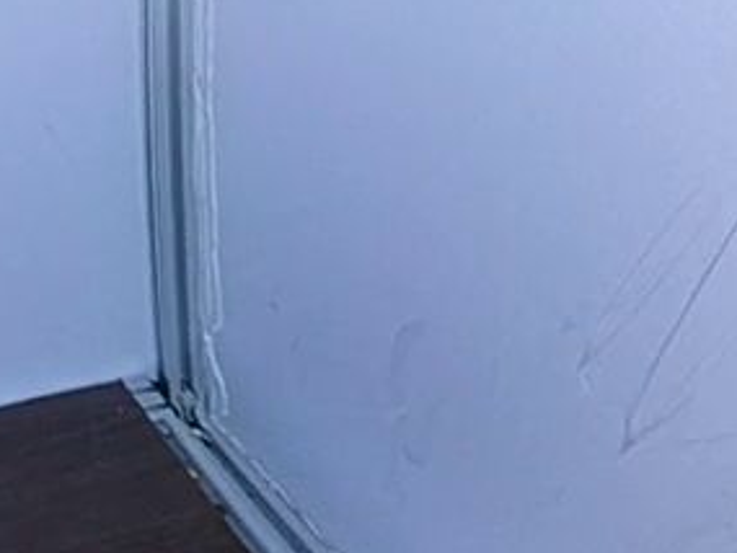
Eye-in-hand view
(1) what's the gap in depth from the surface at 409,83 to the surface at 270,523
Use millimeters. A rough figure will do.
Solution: Approximately 93 millimeters.
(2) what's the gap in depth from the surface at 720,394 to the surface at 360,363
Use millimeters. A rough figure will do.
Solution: Approximately 170 millimeters.
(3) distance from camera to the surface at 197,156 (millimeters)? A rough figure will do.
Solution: Approximately 557 millimeters.
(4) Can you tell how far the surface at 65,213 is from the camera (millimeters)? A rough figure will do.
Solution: Approximately 595 millimeters.
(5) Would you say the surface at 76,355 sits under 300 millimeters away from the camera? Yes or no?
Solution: No.
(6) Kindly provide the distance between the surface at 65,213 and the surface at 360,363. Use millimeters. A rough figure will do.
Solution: Approximately 281 millimeters.
